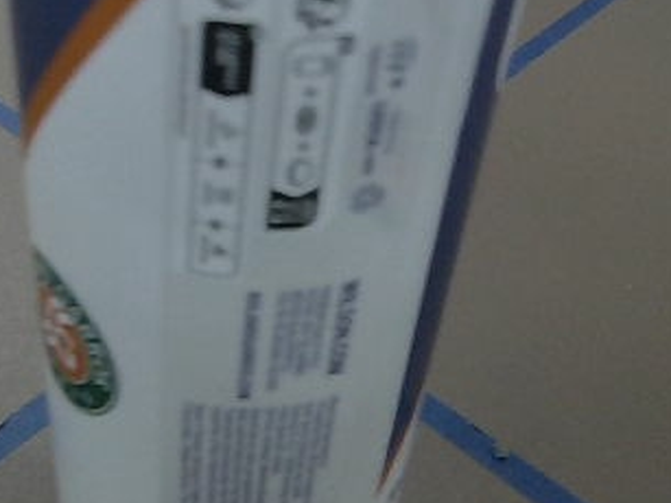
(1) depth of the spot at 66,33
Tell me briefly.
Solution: Looks like 11.9 cm.
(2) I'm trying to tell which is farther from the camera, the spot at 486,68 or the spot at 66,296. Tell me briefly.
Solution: Probably the spot at 66,296.
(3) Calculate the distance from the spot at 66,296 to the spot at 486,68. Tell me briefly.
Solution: 7.1 cm
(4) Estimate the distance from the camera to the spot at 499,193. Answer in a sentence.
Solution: It's 38.7 cm away.
